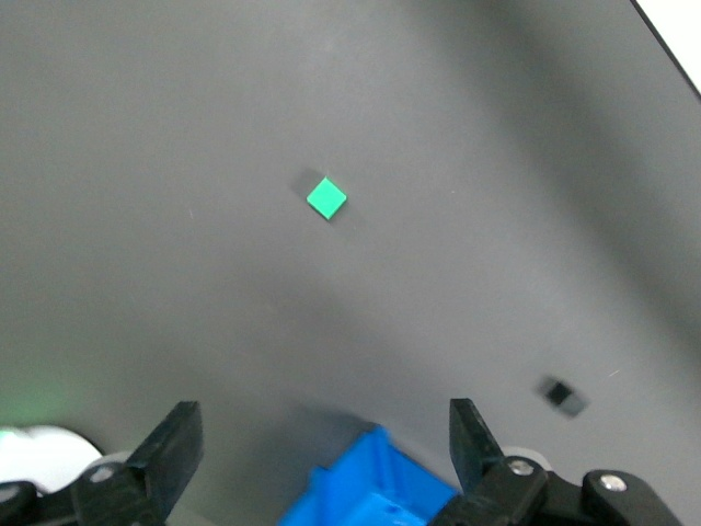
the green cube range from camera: 53.9 cm
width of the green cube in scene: 3.9 cm
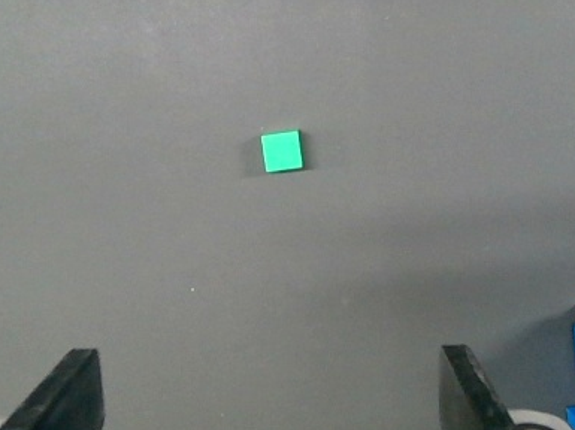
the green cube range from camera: 56.7 cm
